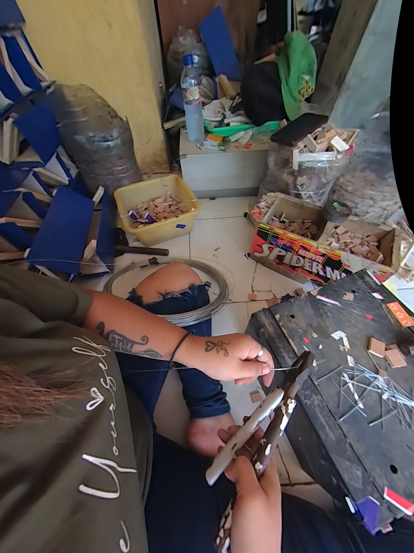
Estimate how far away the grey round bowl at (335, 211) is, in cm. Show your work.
Edge pixels: (323, 211), (351, 211)
True size ≈ 7.2 cm
Size in pixels = 351 - 323 = 28 px
Focal length ≈ 190 px
Depth = focal length × true size / size in pixels = 190 × 7.2 / 28 = 48.9 cm
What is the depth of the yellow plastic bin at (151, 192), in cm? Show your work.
Edge pixels: (122, 227), (200, 204)
True size ≈ 32.2 cm
Size in pixels = √((200 - 122)² + (227 - 204)²) = 81 px
Depth = focal length × true size / size in pixels = 190 × 32.2 / 81 = 75.5 cm
